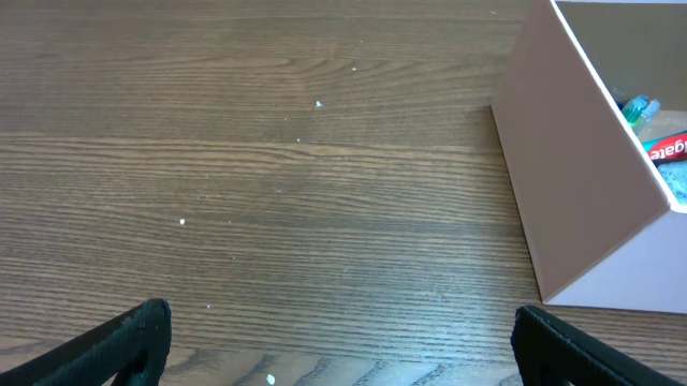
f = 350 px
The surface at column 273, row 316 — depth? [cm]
20 centimeters.
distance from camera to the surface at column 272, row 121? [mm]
The surface at column 272, row 121 sits about 303 millimeters away.
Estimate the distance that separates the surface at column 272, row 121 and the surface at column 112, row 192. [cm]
Around 13 centimeters, point to point.
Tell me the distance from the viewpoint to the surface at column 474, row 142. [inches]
The depth is 11 inches.
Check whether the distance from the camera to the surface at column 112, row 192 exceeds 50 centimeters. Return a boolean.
False
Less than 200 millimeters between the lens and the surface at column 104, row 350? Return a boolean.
True
